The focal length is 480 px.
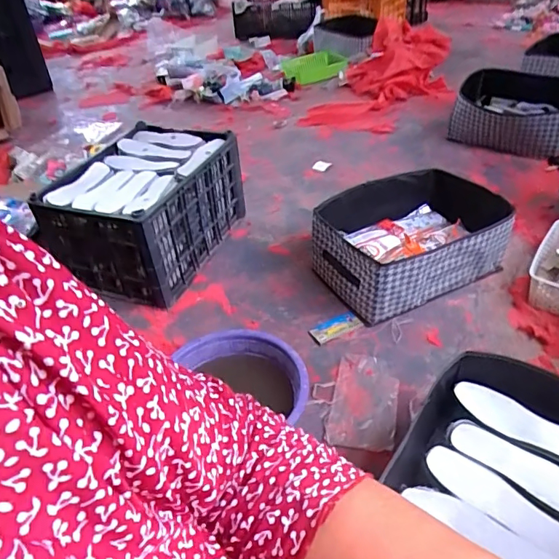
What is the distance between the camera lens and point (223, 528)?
29.2 centimetres

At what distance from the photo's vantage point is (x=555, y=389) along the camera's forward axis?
82.2cm

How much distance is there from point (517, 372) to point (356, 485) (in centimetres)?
65.2

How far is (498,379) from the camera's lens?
2.763 feet

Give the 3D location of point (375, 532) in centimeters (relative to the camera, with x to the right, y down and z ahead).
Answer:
(5.2, 13.6, 26.0)

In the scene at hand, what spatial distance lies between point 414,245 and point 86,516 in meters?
1.21

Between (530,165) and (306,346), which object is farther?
(530,165)

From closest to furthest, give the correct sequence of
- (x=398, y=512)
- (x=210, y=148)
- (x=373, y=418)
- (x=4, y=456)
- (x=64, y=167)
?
(x=4, y=456) < (x=398, y=512) < (x=373, y=418) < (x=210, y=148) < (x=64, y=167)

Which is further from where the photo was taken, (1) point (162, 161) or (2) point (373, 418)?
(1) point (162, 161)

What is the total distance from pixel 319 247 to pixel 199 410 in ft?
3.31

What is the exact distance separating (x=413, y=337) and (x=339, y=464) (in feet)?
2.82

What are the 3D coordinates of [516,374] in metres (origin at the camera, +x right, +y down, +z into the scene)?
(0.408, 0.164, 0.831)

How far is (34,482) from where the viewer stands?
0.564 feet

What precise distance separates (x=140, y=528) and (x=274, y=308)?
1.03m

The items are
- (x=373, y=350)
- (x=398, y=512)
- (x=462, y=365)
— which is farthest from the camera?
(x=373, y=350)

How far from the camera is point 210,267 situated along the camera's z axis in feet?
4.66

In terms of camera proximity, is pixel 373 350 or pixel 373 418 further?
pixel 373 350

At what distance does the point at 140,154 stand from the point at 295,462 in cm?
140.1

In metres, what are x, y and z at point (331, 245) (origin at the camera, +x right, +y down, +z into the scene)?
(0.130, -0.085, 1.206)

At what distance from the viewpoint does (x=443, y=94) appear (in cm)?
235.3

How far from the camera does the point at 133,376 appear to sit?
227mm

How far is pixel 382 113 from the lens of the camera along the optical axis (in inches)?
88.48

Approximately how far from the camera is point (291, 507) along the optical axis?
28.0 centimetres
